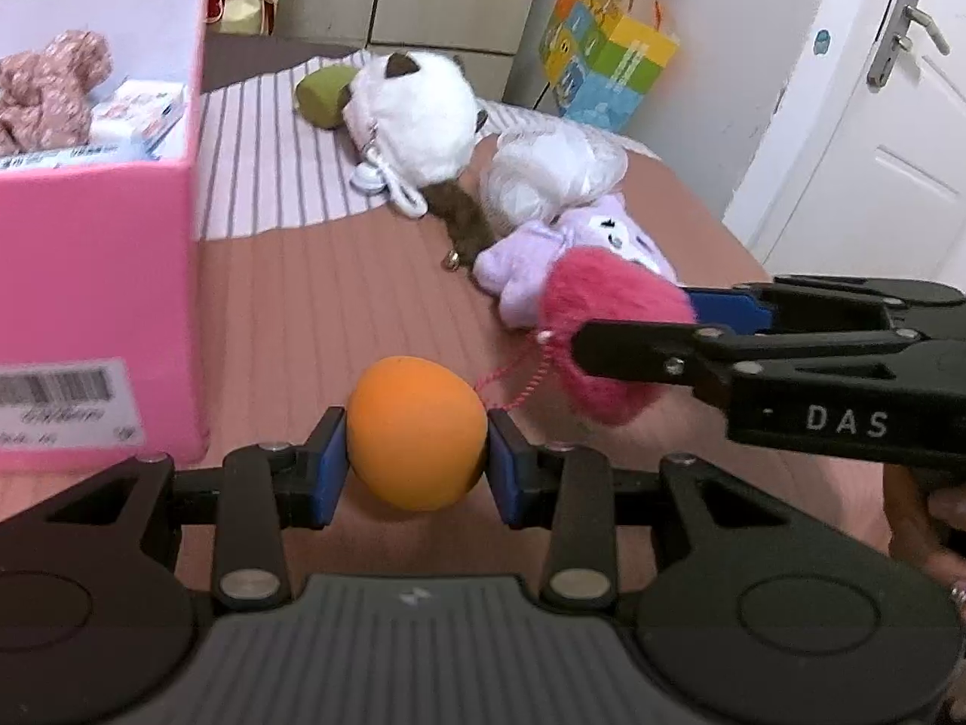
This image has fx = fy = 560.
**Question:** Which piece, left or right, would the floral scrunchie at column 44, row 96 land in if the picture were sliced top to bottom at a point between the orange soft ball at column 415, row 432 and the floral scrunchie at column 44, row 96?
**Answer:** Left.

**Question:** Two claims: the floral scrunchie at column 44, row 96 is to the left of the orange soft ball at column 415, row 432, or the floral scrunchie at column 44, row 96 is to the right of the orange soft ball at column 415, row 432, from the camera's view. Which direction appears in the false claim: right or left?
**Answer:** Right.

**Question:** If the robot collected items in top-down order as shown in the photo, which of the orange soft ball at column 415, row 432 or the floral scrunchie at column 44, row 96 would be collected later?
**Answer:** The orange soft ball.

